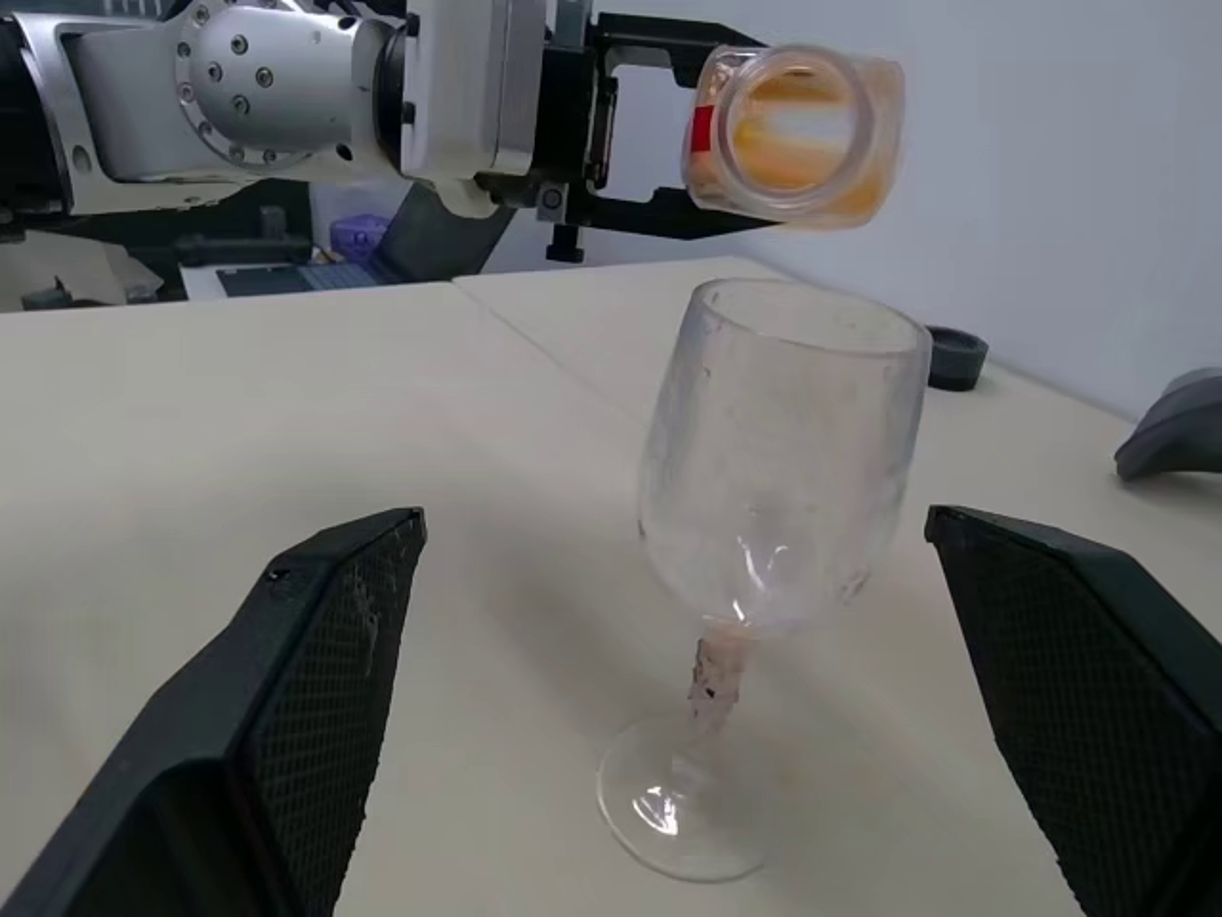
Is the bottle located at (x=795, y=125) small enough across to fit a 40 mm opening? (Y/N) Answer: N
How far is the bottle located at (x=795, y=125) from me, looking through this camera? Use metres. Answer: 0.203
